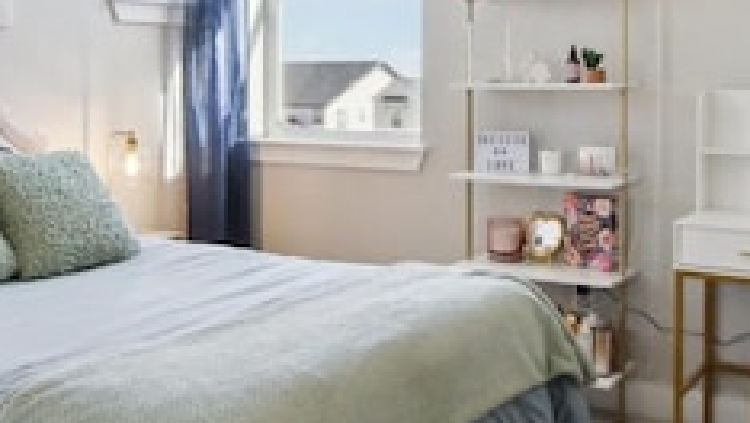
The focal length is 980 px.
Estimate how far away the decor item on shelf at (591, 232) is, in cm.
360.9
